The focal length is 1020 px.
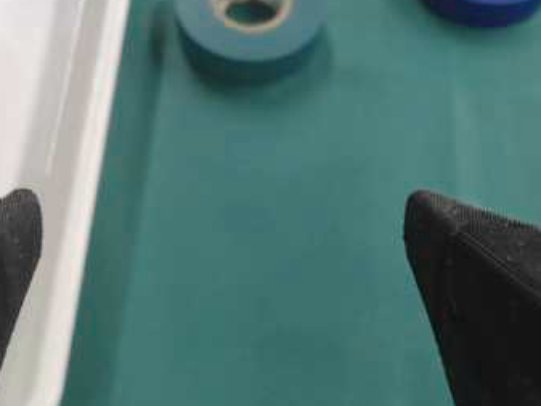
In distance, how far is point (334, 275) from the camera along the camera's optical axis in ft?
1.434

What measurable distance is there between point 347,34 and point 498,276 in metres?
0.387

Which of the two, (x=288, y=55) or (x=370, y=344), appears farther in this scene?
(x=288, y=55)

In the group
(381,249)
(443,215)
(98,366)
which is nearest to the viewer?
(443,215)

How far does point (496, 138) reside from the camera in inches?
18.86

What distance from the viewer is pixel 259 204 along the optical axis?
45.1cm

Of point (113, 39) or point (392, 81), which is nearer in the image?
point (113, 39)

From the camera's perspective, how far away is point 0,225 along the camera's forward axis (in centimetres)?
14.1

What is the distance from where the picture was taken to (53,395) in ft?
1.182

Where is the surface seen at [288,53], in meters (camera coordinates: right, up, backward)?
(0.008, 0.069, -0.469)

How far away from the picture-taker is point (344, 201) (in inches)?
17.94

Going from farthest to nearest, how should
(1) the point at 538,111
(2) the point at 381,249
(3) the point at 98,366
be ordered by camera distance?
(1) the point at 538,111, (2) the point at 381,249, (3) the point at 98,366

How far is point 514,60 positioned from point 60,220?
0.236 m

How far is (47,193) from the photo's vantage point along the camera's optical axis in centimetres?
44.3

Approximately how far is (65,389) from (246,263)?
0.302 ft

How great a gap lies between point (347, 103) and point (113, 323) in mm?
153

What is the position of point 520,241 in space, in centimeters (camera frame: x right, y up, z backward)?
(3.2, -0.5, -13.4)

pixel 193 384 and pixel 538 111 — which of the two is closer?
pixel 193 384

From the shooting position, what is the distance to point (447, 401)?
41.3 centimetres

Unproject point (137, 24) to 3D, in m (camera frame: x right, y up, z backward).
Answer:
(-0.065, 0.087, -0.495)

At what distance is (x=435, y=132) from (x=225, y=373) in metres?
0.154

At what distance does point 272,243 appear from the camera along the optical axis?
44.2 centimetres

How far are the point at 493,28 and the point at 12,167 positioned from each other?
244mm
